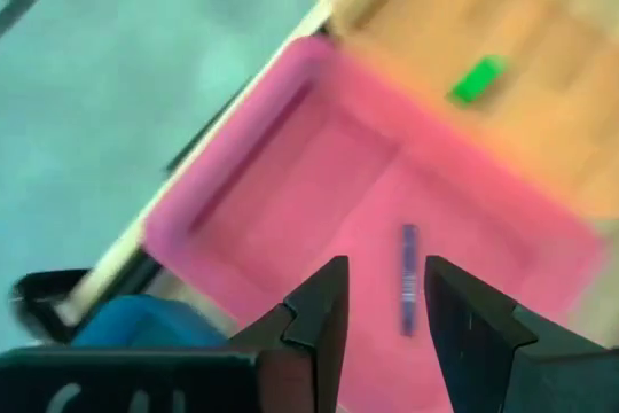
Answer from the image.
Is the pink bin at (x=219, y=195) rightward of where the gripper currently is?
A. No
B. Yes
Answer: A.
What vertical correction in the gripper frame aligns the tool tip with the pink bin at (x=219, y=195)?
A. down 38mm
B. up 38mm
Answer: A.
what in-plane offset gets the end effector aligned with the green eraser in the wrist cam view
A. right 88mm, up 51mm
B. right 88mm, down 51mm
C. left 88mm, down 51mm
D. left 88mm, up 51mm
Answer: A.
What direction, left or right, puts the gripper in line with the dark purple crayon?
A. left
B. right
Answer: B.
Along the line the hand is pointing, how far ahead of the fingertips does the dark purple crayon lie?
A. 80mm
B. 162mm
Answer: B.
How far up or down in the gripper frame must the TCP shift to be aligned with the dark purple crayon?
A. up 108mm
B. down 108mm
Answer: B.
